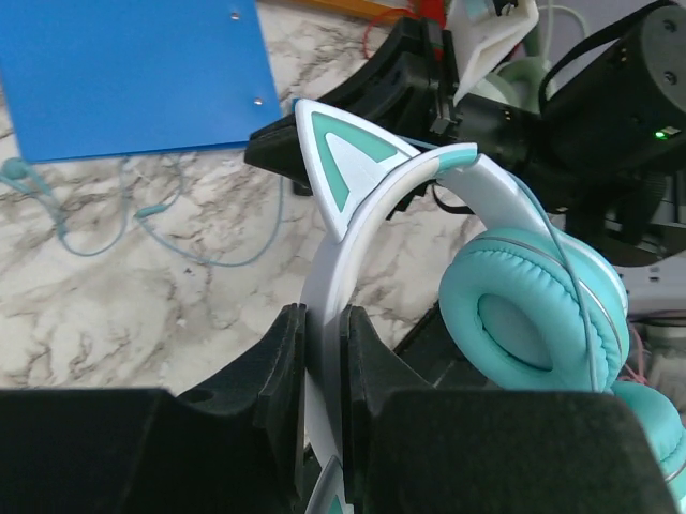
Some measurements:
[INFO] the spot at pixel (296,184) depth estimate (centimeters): 45
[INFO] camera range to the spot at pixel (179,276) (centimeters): 38
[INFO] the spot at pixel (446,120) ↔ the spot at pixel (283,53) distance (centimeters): 34
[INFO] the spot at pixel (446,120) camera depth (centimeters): 20
